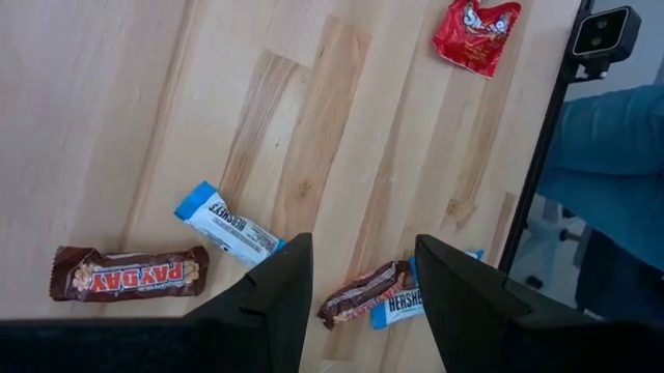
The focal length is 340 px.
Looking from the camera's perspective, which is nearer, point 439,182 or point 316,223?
point 316,223

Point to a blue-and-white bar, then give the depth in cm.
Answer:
(224, 220), 24.9 cm

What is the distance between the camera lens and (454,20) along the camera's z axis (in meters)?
0.305

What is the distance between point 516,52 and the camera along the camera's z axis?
0.351 meters

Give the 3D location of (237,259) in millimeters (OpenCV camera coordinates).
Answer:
(-80, 57, 275)

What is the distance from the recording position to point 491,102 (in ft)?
1.144

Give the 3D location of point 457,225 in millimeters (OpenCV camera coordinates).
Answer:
(129, 38, 355)

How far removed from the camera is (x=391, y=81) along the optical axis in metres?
0.304

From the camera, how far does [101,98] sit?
22.7cm

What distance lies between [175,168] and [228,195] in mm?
43

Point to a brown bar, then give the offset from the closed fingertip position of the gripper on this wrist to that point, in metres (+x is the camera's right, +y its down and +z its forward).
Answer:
(128, 271), offset (-0.151, 0.037, 0.118)

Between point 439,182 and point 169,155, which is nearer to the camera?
point 169,155

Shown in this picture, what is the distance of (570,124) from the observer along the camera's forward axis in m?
0.756

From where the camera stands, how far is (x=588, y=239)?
3.371 ft

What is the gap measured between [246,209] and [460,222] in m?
0.221

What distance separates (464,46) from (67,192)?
34.3cm

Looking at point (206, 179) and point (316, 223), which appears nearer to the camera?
point (206, 179)

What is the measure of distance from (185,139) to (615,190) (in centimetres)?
80.8

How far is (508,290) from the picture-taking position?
0.069 m
